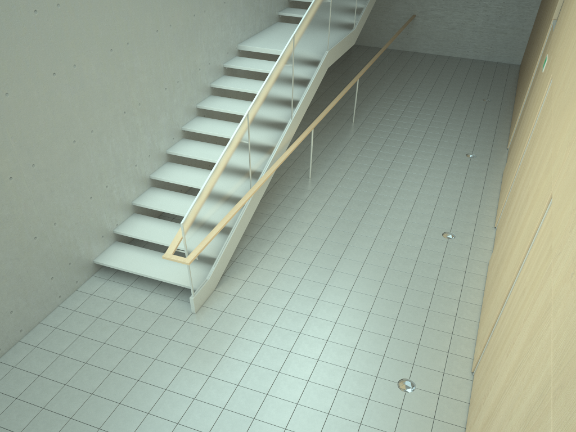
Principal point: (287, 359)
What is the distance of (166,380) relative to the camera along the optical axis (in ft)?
16.0

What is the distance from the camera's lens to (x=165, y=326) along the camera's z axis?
17.9 ft

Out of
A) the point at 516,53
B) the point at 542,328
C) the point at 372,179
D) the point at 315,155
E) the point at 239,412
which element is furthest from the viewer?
the point at 516,53

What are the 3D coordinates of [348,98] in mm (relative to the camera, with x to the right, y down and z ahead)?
(1367, -5897, 10802)

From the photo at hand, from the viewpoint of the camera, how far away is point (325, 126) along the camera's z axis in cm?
963

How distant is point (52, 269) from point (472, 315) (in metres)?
4.89

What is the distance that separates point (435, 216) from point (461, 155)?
7.91 ft

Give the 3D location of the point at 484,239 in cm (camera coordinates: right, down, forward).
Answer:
(282, -172, 685)

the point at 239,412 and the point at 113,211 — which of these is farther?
the point at 113,211

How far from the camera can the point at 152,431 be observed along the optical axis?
446cm

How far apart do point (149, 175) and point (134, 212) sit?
1.92 feet

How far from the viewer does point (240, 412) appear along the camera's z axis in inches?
182

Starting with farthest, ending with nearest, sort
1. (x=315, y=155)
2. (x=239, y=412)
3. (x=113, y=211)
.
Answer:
(x=315, y=155), (x=113, y=211), (x=239, y=412)

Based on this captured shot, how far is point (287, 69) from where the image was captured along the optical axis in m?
6.23

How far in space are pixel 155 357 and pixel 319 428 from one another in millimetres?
1933

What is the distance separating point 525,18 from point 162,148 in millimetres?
11107

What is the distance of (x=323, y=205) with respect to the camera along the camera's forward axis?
744cm

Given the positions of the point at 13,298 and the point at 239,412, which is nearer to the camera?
the point at 239,412

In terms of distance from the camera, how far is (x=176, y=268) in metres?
5.93

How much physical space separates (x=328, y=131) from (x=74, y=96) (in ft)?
18.5

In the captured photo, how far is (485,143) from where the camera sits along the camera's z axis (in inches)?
363

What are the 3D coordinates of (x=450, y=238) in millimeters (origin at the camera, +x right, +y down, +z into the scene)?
(2329, -1734, 6860)

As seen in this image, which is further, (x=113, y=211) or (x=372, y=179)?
(x=372, y=179)
